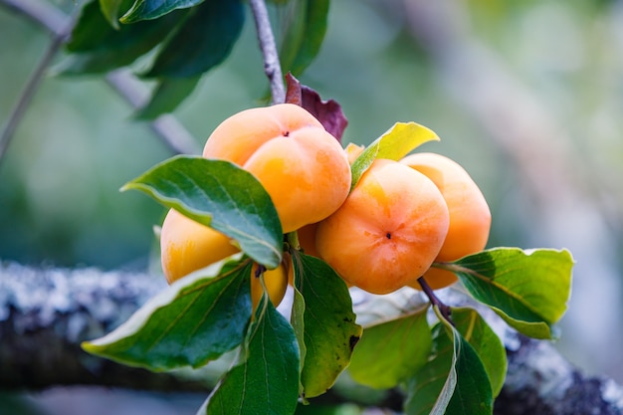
What's the 3D distance the fruit stem at x=436, y=301 to the persimmon at x=287, y=160? (Unit: inches) Just the number.
=> 5.0
Looking at this photo, is the reddish leaf at x=316, y=106 or the green leaf at x=184, y=321 farther from where the picture was taken?
=> reddish leaf
Tell me how far into the scene the cluster of persimmons at x=336, y=211 sits, measured from the camera. (Unit: inches) Just the number.
=> 19.2
Determine the length of the cluster of persimmons at x=336, y=211. (Unit: inches) Just the number.
=> 5.7
the persimmon at x=287, y=160 vs the fruit stem at x=436, y=301, which is further away
=> fruit stem
I'd like to know the distance between the green leaf at x=184, y=321 and the reddish leaf at x=316, y=106. (Unit: inches) Just the number.
=> 5.4
